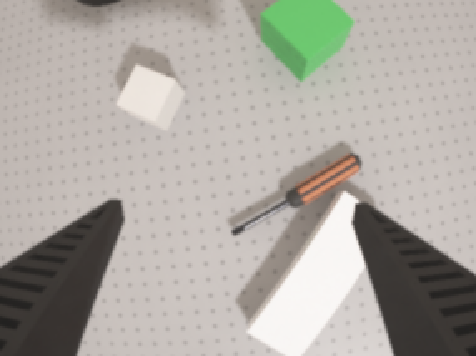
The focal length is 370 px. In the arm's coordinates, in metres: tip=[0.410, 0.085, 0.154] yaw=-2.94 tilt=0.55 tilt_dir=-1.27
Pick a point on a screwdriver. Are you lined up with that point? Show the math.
Screwdriver: at (310, 188)
Where the gripper would land: (251, 208)
Error right in the picture ≈ 0.042 m
Error up in the picture ≈ 0.014 m
Picture right, in the arm's axes = (cos(yaw), sin(yaw)) = (cos(-2.94), sin(-2.94)) = (-0.980, -0.200)
Picture up, in the arm's axes = (-sin(yaw), cos(yaw)) = (0.200, -0.980)
Move = error right · picture right + error up · picture up = 0.042 · (-0.980, -0.200) + 0.014 · (0.200, -0.980) = (-0.038, -0.022) m
Target = tip + move = (0.410, 0.085) + (-0.038, -0.022) = (0.372, 0.063) m
Distance to move = √((-0.038)² + (-0.022)²) = 0.044 m
Lined up (within 0.02 m)? 0.044 ≥ 0.02, so no
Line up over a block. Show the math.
Block: at (312, 283)
Where the gripper would land: (251, 208)
Error right in the picture ≈ 0.043 m
Error up in the picture ≈ -0.053 m
Picture right, in the arm's axes = (cos(yaw), sin(yaw)) = (cos(-2.94), sin(-2.94)) = (-0.980, -0.200)
Picture up, in the arm's axes = (-sin(yaw), cos(yaw)) = (0.200, -0.980)
Move = error right · picture right + error up · picture up = 0.043 · (-0.980, -0.200) + (-0.053) · (0.200, -0.980) = (-0.053, 0.043) m
Target = tip + move = (0.410, 0.085) + (-0.053, 0.043) = (0.357, 0.128) m
Distance to move = √((-0.053)² + 0.043²) = 0.068 m
Already lined up (within 0.02 m)? 0.068 ≥ 0.02, so no
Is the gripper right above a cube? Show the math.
Cube: at (150, 97)
Where the gripper would land: (251, 208)
Error right in the picture ≈ -0.071 m
Error up in the picture ≈ 0.077 m
Picture right, in the arm's axes = (cos(yaw), sin(yaw)) = (cos(-2.94), sin(-2.94)) = (-0.980, -0.200)
Picture up, in the arm's axes = (-sin(yaw), cos(yaw)) = (0.200, -0.980)
Move = error right · picture right + error up · picture up = -0.071 · (-0.980, -0.200) + 0.077 · (0.200, -0.980) = (0.085, -0.061) m
Target = tip + move = (0.410, 0.085) + (0.085, -0.061) = (0.495, 0.024) m
Distance to move = √(0.085² + (-0.061)²) = 0.105 m
Lined up (within 0.02 m)? 0.105 ≥ 0.02, so no
